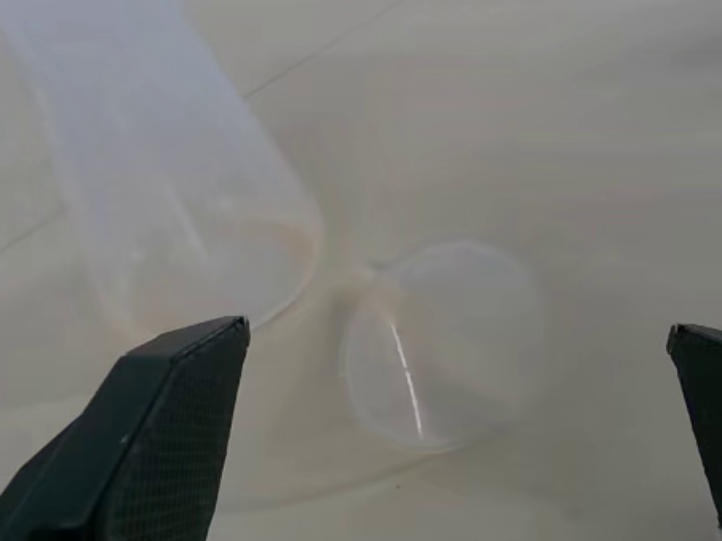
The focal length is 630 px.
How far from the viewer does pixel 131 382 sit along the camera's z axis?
0.232 feet

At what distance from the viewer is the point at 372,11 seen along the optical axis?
0.374 metres

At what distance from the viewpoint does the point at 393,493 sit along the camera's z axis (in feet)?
0.513

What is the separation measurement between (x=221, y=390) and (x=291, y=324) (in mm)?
116

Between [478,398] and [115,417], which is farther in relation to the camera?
[478,398]

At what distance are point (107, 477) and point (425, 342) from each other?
0.130 meters

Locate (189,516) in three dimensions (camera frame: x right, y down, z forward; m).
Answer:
(-0.021, 0.030, 0.077)

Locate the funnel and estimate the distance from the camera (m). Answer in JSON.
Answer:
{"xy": [443, 342], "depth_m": 0.181}

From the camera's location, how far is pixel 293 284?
216 mm

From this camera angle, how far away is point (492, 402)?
16.6cm

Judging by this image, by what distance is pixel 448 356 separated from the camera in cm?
17.7

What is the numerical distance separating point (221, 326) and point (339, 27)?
30.5 cm

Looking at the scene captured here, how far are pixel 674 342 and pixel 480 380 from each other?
7.9cm

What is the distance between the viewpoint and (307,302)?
210mm

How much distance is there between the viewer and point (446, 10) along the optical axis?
36.9 cm

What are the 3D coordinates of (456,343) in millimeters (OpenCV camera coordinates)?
(27, 21, 179)
